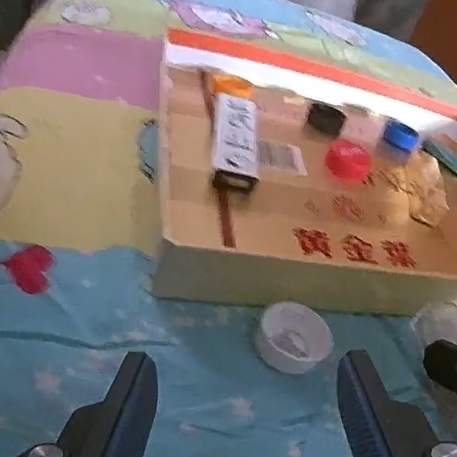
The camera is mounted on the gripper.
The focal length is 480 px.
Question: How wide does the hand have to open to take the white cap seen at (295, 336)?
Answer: Roughly 3.1 centimeters.

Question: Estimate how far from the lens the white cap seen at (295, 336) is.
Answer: Roughly 19.0 centimeters.

